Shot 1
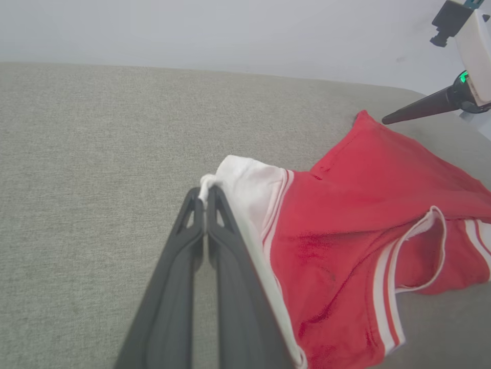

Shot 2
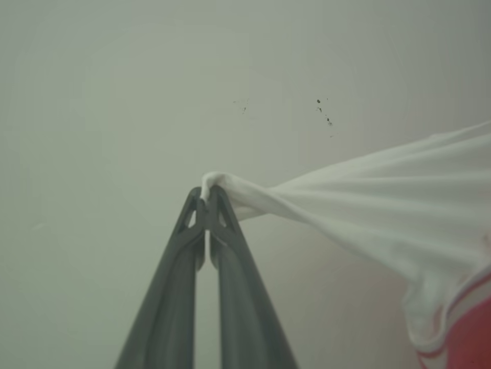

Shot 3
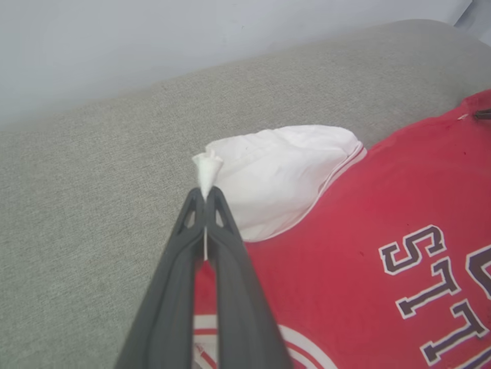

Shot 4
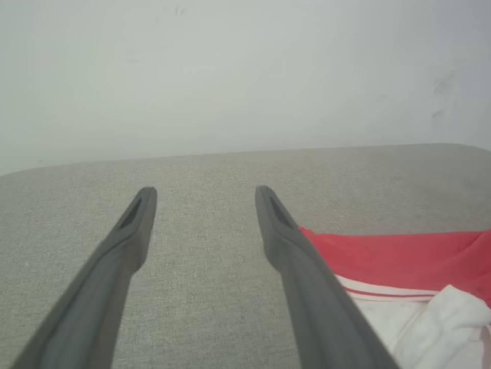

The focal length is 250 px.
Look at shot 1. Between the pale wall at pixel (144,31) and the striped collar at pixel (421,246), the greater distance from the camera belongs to the pale wall.
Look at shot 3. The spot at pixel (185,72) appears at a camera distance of 486 mm.
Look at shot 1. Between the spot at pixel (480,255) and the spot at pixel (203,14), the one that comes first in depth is the spot at pixel (480,255).
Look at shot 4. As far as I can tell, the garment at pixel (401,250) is 288 mm from the camera.
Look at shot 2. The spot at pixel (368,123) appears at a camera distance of 455 mm.
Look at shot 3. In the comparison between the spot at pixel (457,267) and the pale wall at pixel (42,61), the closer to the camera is the spot at pixel (457,267).
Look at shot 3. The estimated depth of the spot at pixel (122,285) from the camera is 180 mm.
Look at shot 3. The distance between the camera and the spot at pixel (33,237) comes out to 188 mm.
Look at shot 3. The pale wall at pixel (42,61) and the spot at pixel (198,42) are 263 mm apart.
